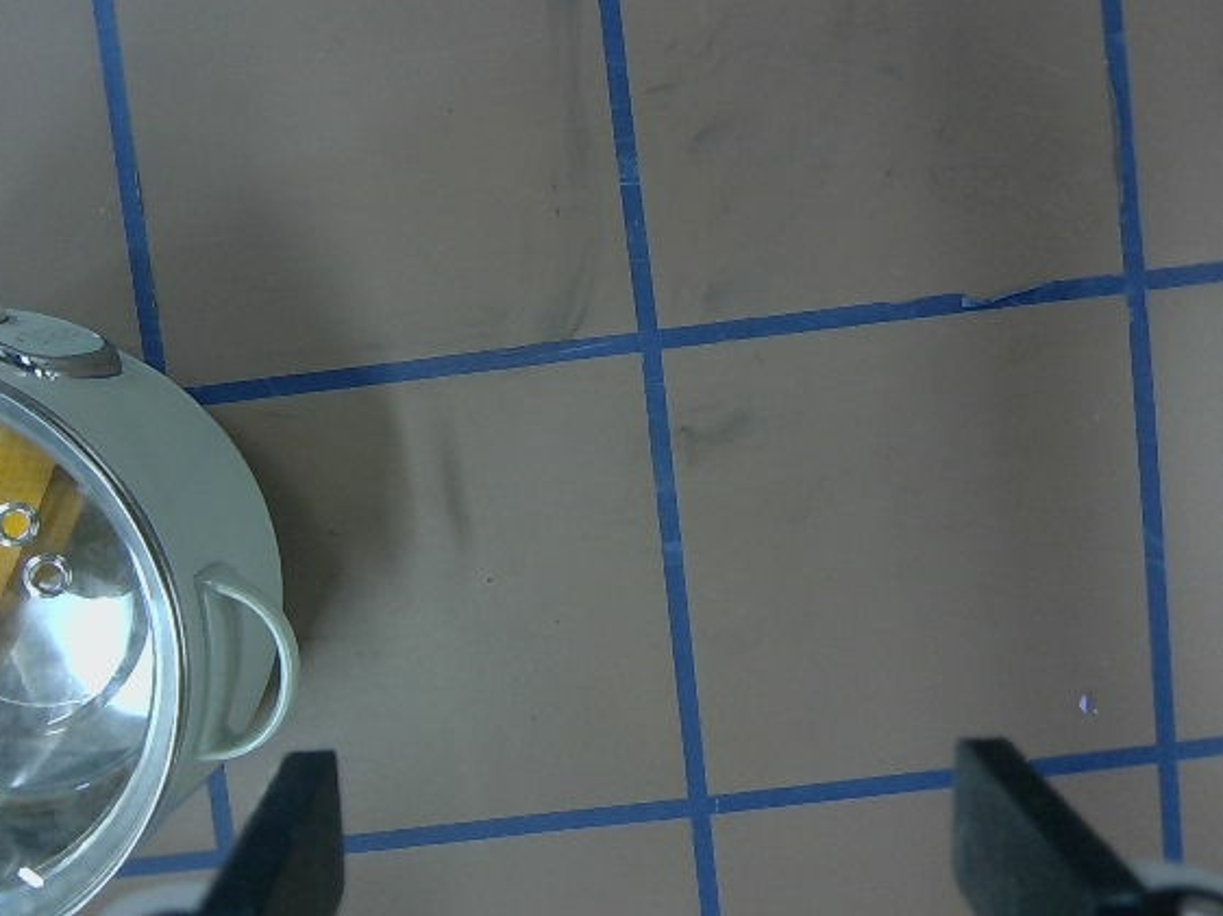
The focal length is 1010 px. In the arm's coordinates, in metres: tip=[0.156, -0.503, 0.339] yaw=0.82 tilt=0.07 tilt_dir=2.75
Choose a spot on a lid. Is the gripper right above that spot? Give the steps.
Lid: at (20, 632)
Going straight down, the gripper lands at: (607, 490)
Offset right in the picture: about -0.260 m
Offset up in the picture: about -0.051 m
Picture right, in the arm's axes = (cos(yaw), sin(yaw)) = (cos(0.82), sin(0.82)) = (0.682, 0.731)
Picture up, in the arm's axes = (-sin(yaw), cos(yaw)) = (-0.731, 0.682)
Move = offset right * picture right + offset up * picture up = -0.260 * (0.682, 0.731) + (-0.051) * (-0.731, 0.682) = (-0.140, -0.225) m
Target = tip + move = (0.156, -0.503) + (-0.140, -0.225) = (0.016, -0.728) m
Distance to move = sqrt((-0.140)^2 + (-0.225)^2) = 0.265 m
Lined up (within 0.02 m)? 0.265 >= 0.02, so no
